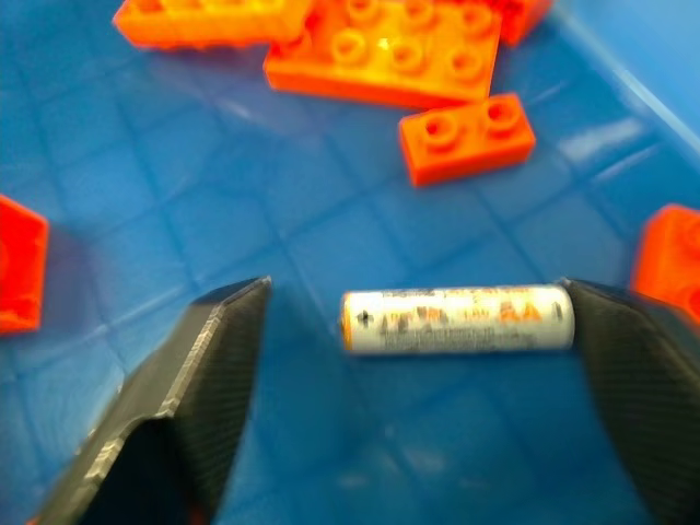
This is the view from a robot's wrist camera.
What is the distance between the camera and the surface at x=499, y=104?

around 11.0 centimetres

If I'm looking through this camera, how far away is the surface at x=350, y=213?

around 11.6 centimetres

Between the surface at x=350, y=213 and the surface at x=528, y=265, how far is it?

around 4.7 centimetres

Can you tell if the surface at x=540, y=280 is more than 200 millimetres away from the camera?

nope

